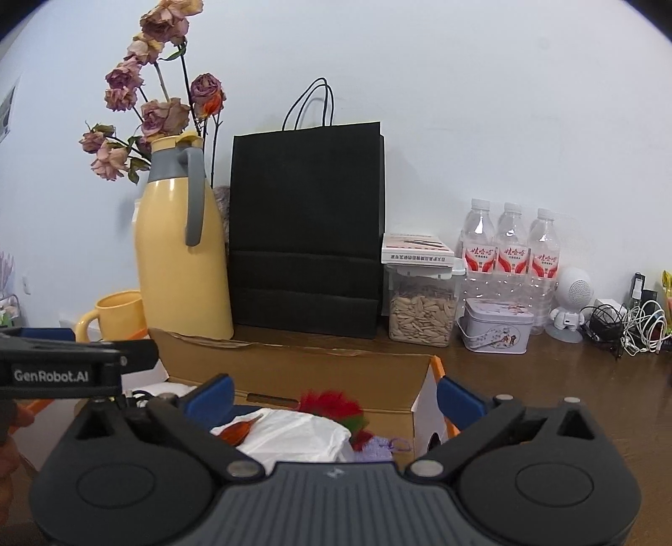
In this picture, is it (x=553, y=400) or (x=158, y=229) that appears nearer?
(x=553, y=400)

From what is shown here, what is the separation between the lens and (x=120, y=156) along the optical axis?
39.4cm

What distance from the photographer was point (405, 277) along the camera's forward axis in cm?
43.7

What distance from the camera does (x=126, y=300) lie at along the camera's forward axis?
1.491 ft

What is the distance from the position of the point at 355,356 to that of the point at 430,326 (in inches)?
7.81

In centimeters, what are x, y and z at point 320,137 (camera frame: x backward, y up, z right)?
(-42.1, 24.9, -2.5)

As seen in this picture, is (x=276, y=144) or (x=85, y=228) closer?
(x=276, y=144)

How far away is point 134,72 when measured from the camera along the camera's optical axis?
1.003 ft

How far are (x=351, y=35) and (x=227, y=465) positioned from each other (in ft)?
2.182

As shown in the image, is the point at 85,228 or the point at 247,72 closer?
the point at 247,72

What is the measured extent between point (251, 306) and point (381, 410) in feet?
1.008

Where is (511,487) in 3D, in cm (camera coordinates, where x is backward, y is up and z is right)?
(-4.5, -3.5, 3.3)

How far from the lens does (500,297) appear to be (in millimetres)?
480

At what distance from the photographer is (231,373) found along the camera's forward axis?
0.323 m

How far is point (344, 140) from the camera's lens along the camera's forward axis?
40.8cm

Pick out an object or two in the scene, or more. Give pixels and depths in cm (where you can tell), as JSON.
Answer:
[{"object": "white plastic bag", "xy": [294, 437], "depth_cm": 14.5}, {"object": "worktop", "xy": [545, 370], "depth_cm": 37.2}, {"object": "red rose", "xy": [332, 403]}, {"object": "box", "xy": [294, 370], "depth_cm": 30.7}]

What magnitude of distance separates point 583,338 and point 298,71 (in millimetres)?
754

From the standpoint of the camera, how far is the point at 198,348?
1.049 ft
